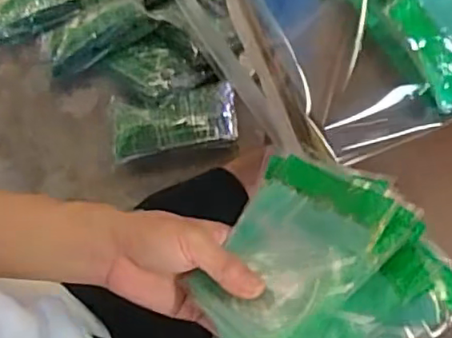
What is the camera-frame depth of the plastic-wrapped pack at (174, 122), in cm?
133.3
